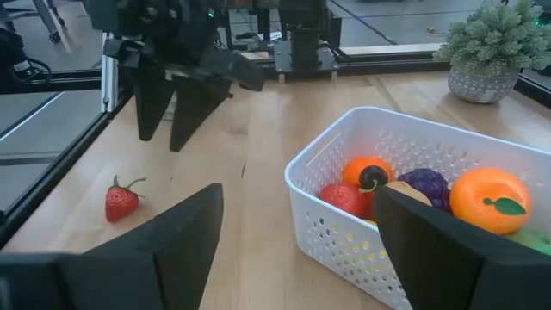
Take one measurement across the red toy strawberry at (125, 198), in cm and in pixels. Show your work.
True size ≈ 3.2 cm
Endpoints: (107, 194), (138, 202)
Apparent size = sqrt((138 - 107)^2 + (202 - 194)^2) = 32 px
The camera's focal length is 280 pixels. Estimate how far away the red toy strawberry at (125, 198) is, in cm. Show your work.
Depth = focal length * true size / apparent size = 280 * 3.2 / 32 = 28.0 cm
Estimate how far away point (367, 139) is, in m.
0.308
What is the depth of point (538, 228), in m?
0.232
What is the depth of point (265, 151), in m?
0.383
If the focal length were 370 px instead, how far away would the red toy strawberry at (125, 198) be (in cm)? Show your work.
Depth = focal length * true size / apparent size = 370 * 3.2 / 32 = 37.0 cm
